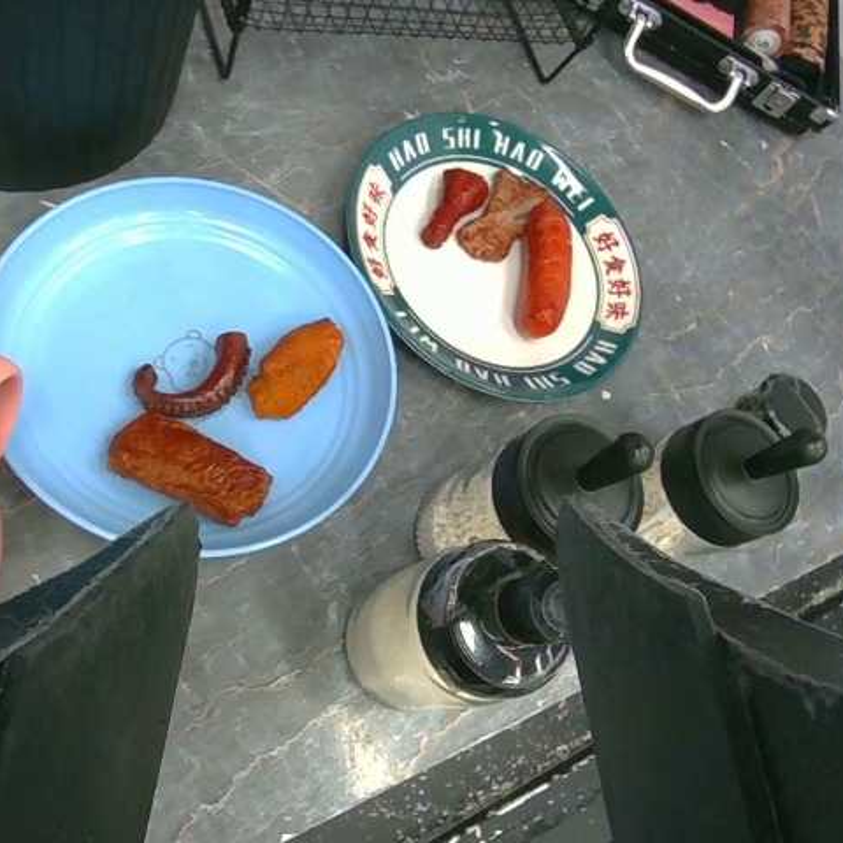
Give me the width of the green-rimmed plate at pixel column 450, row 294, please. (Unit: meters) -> roughly 0.198 meters
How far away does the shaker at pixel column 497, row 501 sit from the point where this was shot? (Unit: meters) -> roughly 0.319 meters
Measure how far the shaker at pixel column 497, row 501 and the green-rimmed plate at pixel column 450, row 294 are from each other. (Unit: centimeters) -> roughly 17.7 centimeters
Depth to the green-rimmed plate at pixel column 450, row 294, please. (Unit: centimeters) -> roughly 45.7 centimeters
